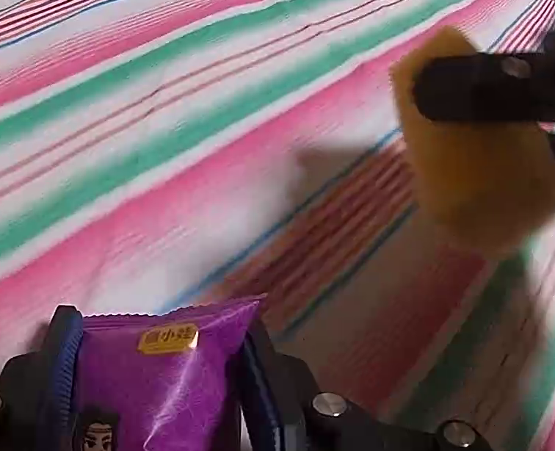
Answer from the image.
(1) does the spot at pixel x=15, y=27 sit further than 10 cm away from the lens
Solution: yes
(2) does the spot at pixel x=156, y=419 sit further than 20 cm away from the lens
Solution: no
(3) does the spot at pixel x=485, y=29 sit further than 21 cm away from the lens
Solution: yes
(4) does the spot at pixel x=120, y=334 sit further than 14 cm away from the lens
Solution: no
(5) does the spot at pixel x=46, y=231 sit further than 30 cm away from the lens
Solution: no
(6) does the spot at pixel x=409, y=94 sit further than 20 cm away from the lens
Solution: no
